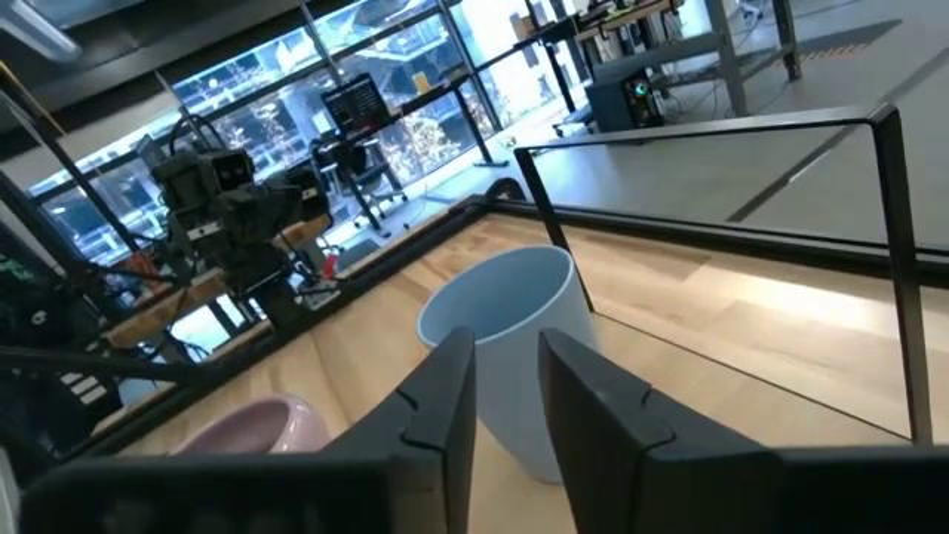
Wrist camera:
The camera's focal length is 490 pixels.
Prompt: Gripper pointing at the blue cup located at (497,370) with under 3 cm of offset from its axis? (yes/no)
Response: no

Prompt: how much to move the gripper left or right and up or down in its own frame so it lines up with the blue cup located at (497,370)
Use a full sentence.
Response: The in-plane displacement from the gripper axis to the blue cup located at (497,370) amounts to 0.1 cm right and 5.5 cm down.

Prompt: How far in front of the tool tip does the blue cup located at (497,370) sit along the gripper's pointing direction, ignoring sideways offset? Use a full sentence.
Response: Projected onto the approach axis, the distance from the fingertips to the blue cup located at (497,370) comes to 7.8 cm.

